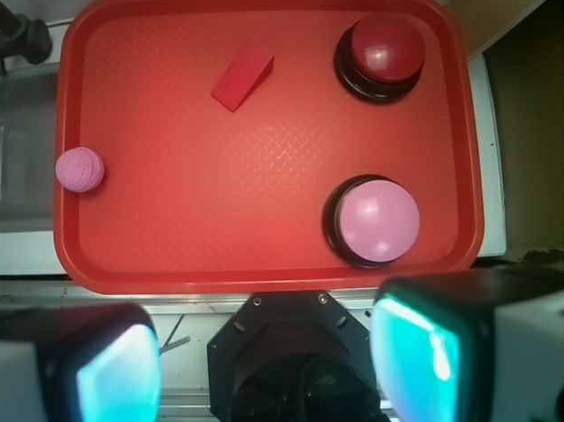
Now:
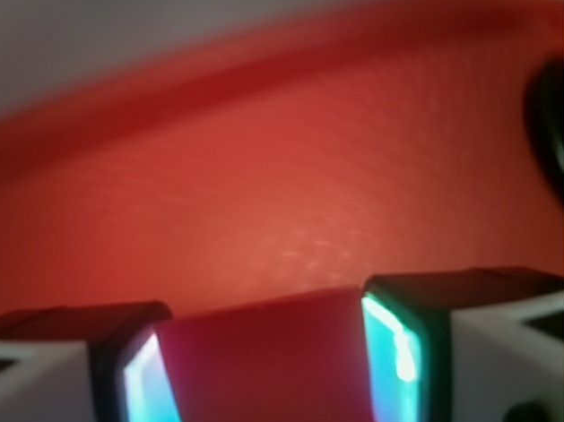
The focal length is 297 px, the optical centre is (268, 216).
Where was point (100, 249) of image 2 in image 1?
[178, 43]
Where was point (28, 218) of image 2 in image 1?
[153, 25]
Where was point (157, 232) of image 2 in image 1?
[199, 43]
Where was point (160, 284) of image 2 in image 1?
[195, 60]
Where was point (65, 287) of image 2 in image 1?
[162, 52]
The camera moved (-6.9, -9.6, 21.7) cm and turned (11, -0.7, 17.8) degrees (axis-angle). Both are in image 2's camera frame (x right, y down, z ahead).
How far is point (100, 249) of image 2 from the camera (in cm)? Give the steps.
Match in image 1: (178, 43)
Lens distortion: too large to triangulate
Depth by eye ≈ 10.5 cm
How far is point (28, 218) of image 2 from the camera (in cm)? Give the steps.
Match in image 1: (153, 25)
Lens distortion: too large to triangulate
Depth by eye ≈ 10.8 cm
